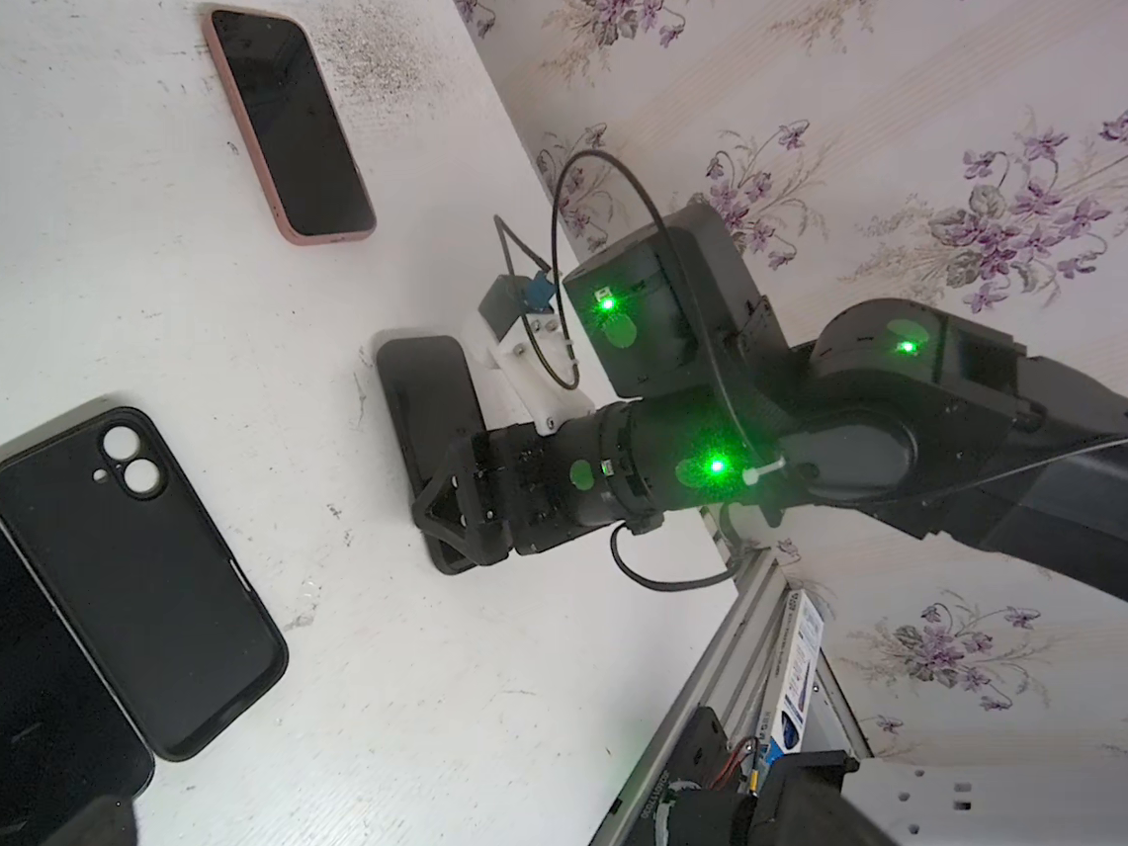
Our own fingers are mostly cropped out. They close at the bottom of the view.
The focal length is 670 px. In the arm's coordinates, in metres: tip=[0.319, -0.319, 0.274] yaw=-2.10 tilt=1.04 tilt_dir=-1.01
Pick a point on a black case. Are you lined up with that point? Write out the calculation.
Black case: at (133, 563)
Going straight down, the gripper lands at: (91, 778)
Error right in the picture ≈ 0.001 m
Error up in the picture ≈ 0.086 m
Picture right, in the arm's axes = (cos(yaw), sin(yaw)) = (cos(-2.10), sin(-2.10)) = (-0.505, -0.863)
Picture up, in the arm's axes = (-sin(yaw), cos(yaw)) = (0.863, -0.505)
Move = error right · picture right + error up · picture up = 0.001 · (-0.505, -0.863) + 0.086 · (0.863, -0.505) = (0.074, -0.044) m
New position = tip + move = (0.319, -0.319) + (0.074, -0.044) = (0.393, -0.363) m
Length of the move = √(0.074² + (-0.044)²) = 0.086 m
Lined up (within 0.02 m)? 0.086 ≥ 0.02, so no
